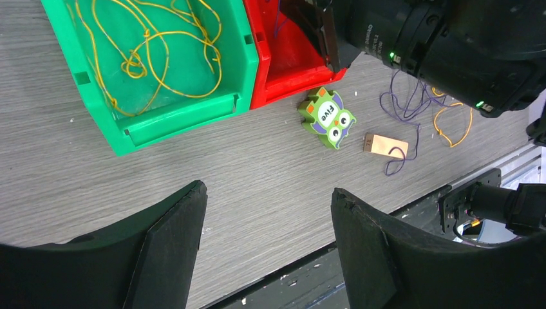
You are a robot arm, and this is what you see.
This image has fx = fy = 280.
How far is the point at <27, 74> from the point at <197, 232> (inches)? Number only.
8
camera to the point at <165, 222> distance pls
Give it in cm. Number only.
9
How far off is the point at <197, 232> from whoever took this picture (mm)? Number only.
133
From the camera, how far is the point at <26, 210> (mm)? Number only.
219
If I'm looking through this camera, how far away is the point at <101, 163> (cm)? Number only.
24
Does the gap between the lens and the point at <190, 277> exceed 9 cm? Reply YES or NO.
YES
